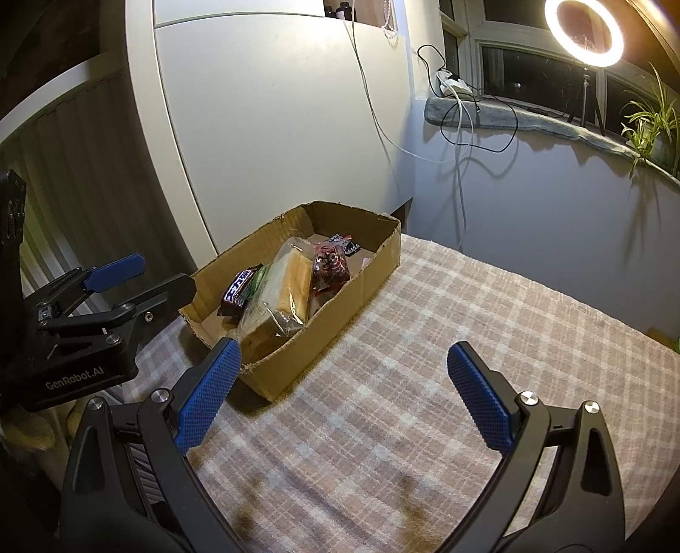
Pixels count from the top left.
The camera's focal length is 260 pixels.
Operator: Measured from the camera, is the spot at [142, 299] farther than the spot at [497, 220]?
A) No
B) Yes
Robot: A
Operator: Which is further into the scene, the spot at [500, 415] or the spot at [463, 216]?
A) the spot at [500, 415]
B) the spot at [463, 216]
Robot: B
Operator: At what distance from the camera does the spot at [298, 126] appear?
A) 0.560 m
B) 0.389 m
C) 0.270 m
Robot: B
Operator: Say the depth of the spot at [479, 392].
A) 0.076 m
B) 0.039 m
C) 0.147 m
D) 0.283 m
Robot: A
Operator: From where this photo was taken, how far away is the spot at [222, 457]?
A) 1.118 m
B) 0.169 m
C) 0.596 m
D) 0.318 m
Robot: B
Operator: What's the as-the-crow-flies distance from the spot at [463, 216] to the spot at [497, 220]?
A) 0.108 m
B) 0.176 m
C) 0.067 m
D) 0.041 m
Robot: A
